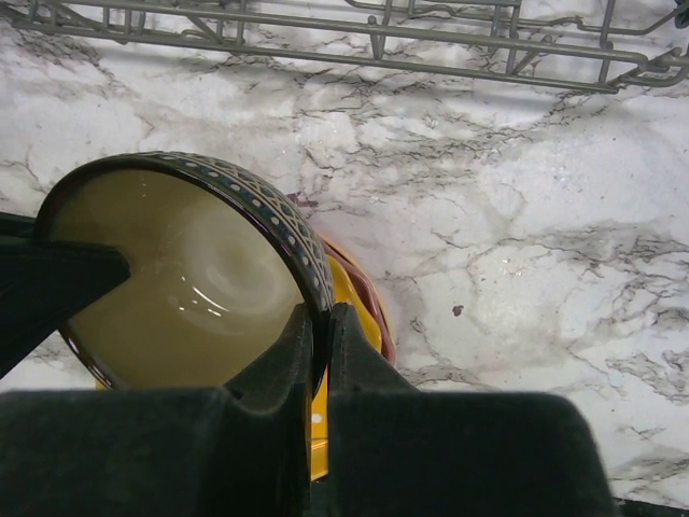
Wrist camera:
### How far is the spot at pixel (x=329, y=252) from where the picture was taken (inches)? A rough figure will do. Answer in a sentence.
The estimated depth of the spot at pixel (x=329, y=252) from the camera is 11 inches.

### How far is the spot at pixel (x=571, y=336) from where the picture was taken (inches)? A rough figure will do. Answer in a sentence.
The estimated depth of the spot at pixel (x=571, y=336) from the camera is 13 inches.

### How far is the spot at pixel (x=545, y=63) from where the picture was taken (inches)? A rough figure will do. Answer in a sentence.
The estimated depth of the spot at pixel (x=545, y=63) from the camera is 11 inches.

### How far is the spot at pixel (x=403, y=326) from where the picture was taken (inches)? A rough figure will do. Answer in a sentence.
The estimated depth of the spot at pixel (x=403, y=326) from the camera is 13 inches.

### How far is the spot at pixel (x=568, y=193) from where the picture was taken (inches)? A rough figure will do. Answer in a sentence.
The estimated depth of the spot at pixel (x=568, y=193) from the camera is 12 inches.

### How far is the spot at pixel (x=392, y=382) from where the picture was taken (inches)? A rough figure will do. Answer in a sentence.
The estimated depth of the spot at pixel (x=392, y=382) from the camera is 3 inches.

